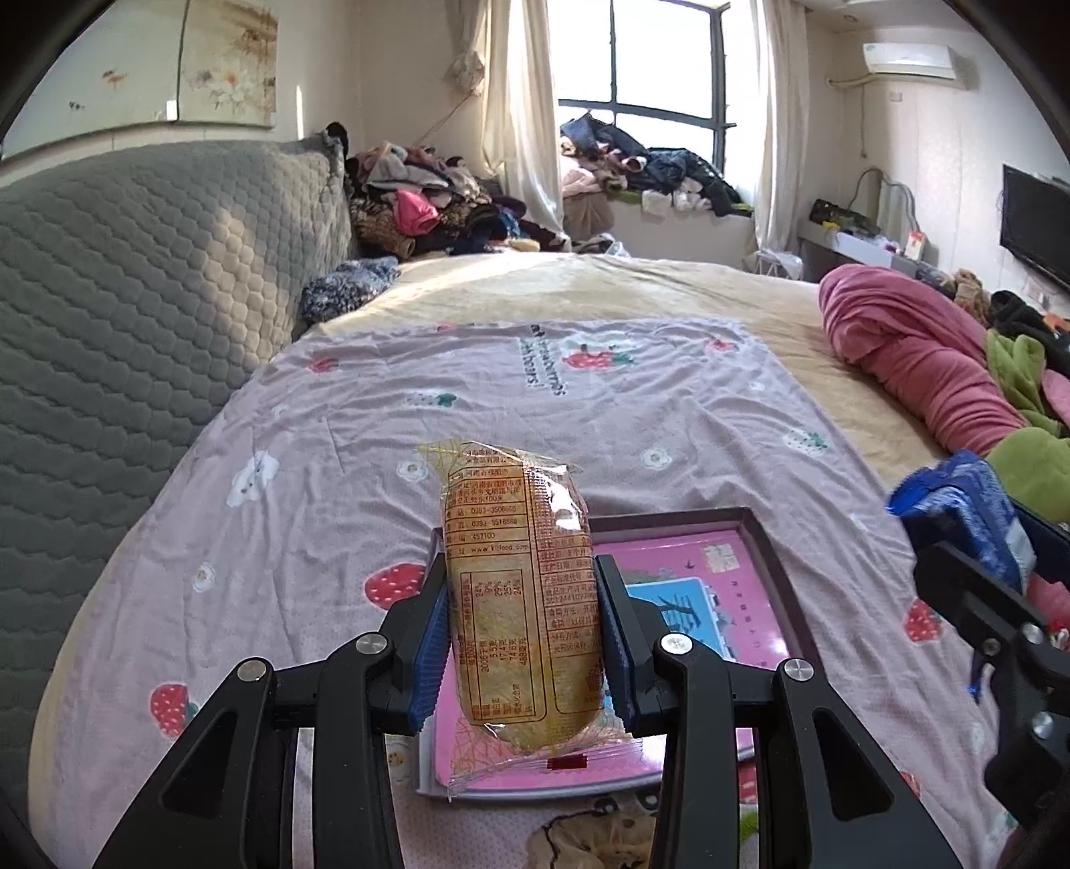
To reach where the yellow snack packet sits, must the shallow box at [745, 573] move closer to the camera or farther from the camera? Closer.
Can you tell me if the shallow box at [745, 573] is right or left of the yellow snack packet in this shot? Right.
Does the yellow snack packet come in narrower than 8.6 centimeters? Yes.
